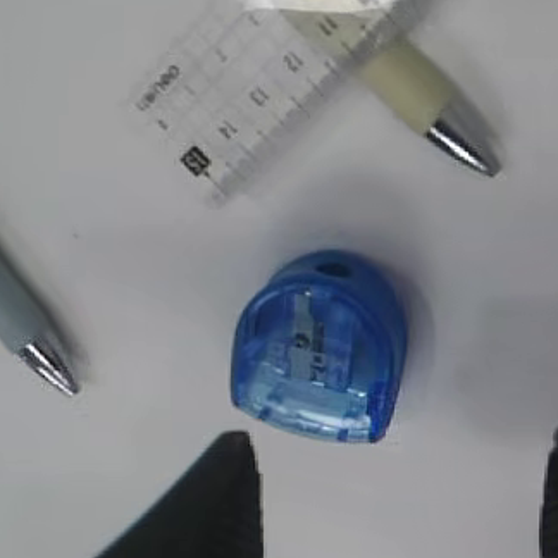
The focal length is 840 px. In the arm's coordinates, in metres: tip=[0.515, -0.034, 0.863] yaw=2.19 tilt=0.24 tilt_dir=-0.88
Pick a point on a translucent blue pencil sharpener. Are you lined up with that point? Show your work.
Translucent blue pencil sharpener: pixel (321, 341)
Where the gripper would land: (465, 255)
Error right in the image: about -0.028 m
Error up in the image: about -0.015 m
Image right, in the arm's axes = (cos(yaw), sin(yaw)) = (cos(2.19), sin(2.19)) = (-0.580, 0.814)
Image up, in the arm's axes = (-sin(yaw), cos(yaw)) = (-0.814, -0.580)
Move = error right * image right + error up * image up = -0.028 * (-0.580, 0.814) + (-0.015) * (-0.814, -0.580) = (0.028, -0.014) m
New position = tip + move = (0.515, -0.034) + (0.028, -0.014) = (0.543, -0.048) m
Length of the move = sqrt(0.028^2 + (-0.014)^2) = 0.031 m
Lined up (within 0.02 m)? 0.031 >= 0.02, so no
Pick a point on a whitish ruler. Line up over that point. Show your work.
Whitish ruler: pixel (240, 80)
Where the gripper would land: (465, 255)
Error right in the image: about -0.046 m
Error up in the image: about 0.038 m
Image right, in the arm's axes = (cos(yaw), sin(yaw)) = (cos(2.19), sin(2.19)) = (-0.580, 0.814)
Image up, in the arm's axes = (-sin(yaw), cos(yaw)) = (-0.814, -0.580)
Move = error right * image right + error up * image up = -0.046 * (-0.580, 0.814) + 0.038 * (-0.814, -0.580) = (-0.004, -0.059) m
New position = tip + move = (0.515, -0.034) + (-0.004, -0.059) = (0.511, -0.093) m
Length of the move = sqrt((-0.004)^2 + (-0.059)^2) = 0.059 m
Lined up before moving (within 0.02 m)? 0.059 >= 0.02, so no
